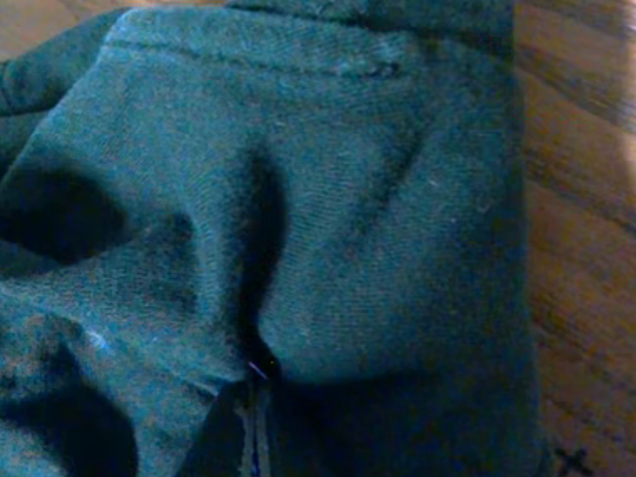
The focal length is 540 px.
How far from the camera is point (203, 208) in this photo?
100 mm

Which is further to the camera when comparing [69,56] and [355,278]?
[69,56]

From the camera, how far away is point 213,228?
3.86 inches

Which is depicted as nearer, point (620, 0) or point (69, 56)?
point (620, 0)

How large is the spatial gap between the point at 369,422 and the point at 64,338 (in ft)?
0.245

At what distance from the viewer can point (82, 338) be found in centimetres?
12.1

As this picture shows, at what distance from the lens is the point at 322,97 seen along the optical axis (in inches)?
3.72

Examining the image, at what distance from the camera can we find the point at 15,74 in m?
0.136

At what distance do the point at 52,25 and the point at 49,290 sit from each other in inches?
3.51

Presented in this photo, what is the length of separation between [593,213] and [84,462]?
0.383 feet

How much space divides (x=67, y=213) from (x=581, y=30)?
107 millimetres

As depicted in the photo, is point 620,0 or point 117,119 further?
point 117,119

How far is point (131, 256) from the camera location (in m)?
0.104

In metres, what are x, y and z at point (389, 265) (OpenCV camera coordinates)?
(0.011, 0.004, 0.091)

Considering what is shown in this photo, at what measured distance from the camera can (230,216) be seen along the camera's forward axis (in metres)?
0.097

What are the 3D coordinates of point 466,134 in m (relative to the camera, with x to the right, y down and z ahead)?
(0.024, -0.017, 0.090)

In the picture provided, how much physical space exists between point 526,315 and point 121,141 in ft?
0.277

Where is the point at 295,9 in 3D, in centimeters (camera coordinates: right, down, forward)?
(-0.4, -4.2, 9.7)

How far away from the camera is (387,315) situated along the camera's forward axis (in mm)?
91

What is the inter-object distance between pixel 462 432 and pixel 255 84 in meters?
0.070

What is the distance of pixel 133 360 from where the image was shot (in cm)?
11.5
